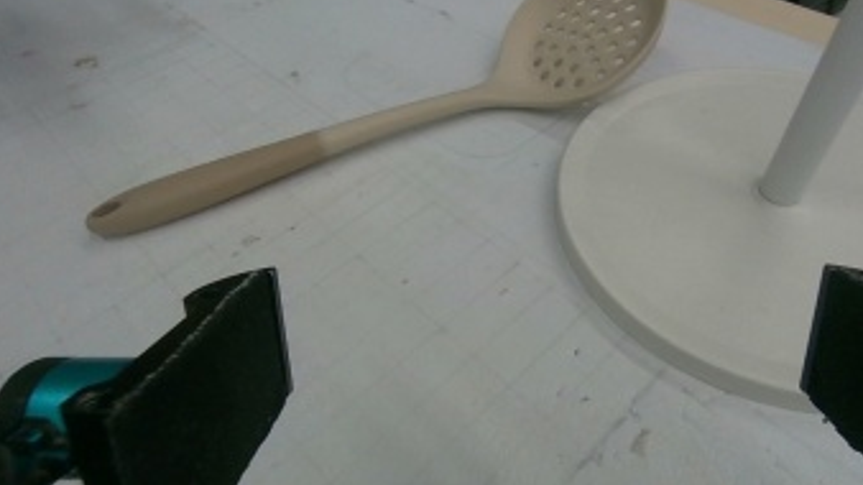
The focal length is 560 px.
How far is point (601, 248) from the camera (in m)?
0.242
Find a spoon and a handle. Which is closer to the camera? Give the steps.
Spoon: pixel (585, 29), depth ≈ 32.8 cm
Handle: pixel (185, 192), depth ≈ 27.4 cm
Comparison: 27.4 < 32.8
Answer: handle
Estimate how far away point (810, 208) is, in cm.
25.1
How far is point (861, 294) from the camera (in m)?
0.077
